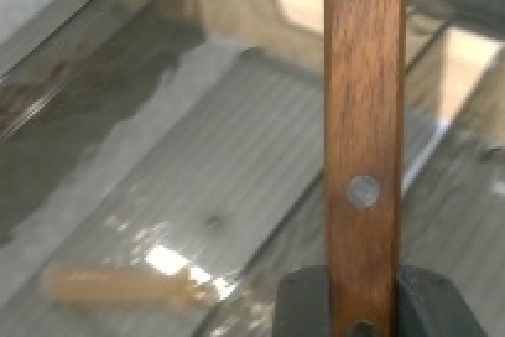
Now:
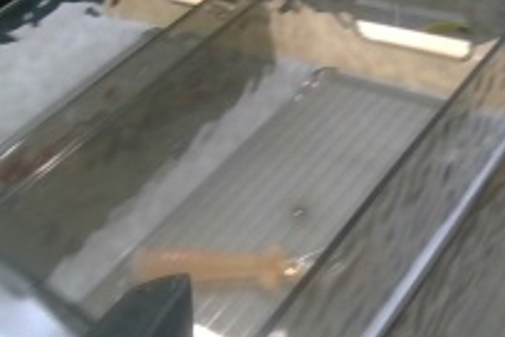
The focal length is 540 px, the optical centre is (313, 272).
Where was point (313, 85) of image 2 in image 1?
[239, 69]
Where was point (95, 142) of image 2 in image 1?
out of view
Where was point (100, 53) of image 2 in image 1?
[14, 15]
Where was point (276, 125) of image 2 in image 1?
[198, 116]
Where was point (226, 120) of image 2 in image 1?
[143, 114]
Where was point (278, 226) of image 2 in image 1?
[194, 237]
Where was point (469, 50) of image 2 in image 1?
hidden
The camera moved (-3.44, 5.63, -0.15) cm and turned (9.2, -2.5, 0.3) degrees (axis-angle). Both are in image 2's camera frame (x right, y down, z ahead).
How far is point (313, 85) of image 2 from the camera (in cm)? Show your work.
Match in image 1: (239, 69)
Lens distortion: small
Without the rotation = (239, 69) rotated by (-9.2, 2.5, -0.3) degrees = (265, 164)
Parallax in y = 164 - 85 = 79 px
Pixels from centre = 164 - 272 = -108 px
Depth = (focal length × move down - pixels from centre × move ahead) / parallax = (540 × 5.63 - (-108) × (-0.15)) / 79 = (3040.2 - 16.2) / 79 = 3024 / 79 = 38.3 cm
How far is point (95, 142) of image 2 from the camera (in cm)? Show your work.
Match in image 1: out of view, so can't triangulate
Estimated depth ≈ 27.4 cm
